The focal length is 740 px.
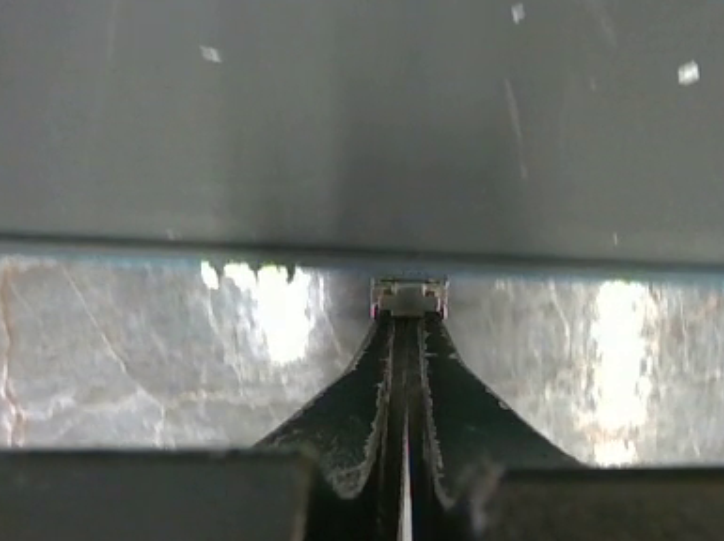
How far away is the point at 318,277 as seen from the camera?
15.1 centimetres

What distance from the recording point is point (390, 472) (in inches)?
3.19

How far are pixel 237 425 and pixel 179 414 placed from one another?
1.3 centimetres

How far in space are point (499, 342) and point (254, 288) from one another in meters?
0.052

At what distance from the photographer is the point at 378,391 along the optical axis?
0.098 m

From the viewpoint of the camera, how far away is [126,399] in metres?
0.163

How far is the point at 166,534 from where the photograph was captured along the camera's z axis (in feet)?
0.109

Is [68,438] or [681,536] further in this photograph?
[68,438]

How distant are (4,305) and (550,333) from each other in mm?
114

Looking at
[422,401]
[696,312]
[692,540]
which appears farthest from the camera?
[696,312]

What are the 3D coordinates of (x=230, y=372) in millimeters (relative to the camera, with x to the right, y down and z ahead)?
(-28, 21, 159)

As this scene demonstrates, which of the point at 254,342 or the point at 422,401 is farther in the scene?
the point at 254,342

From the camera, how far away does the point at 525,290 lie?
0.486 feet

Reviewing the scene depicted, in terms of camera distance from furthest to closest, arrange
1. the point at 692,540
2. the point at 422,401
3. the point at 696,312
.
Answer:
the point at 696,312 → the point at 422,401 → the point at 692,540

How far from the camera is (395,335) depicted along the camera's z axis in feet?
0.407

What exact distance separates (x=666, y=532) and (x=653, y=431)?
0.135 metres

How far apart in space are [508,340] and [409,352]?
0.145ft

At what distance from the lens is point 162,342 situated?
15.9 centimetres

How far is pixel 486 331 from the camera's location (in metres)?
0.152

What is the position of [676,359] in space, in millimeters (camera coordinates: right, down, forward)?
(66, 19, 151)

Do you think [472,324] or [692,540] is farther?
[472,324]

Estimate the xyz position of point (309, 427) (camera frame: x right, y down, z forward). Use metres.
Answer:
(-0.006, 0.018, 0.088)
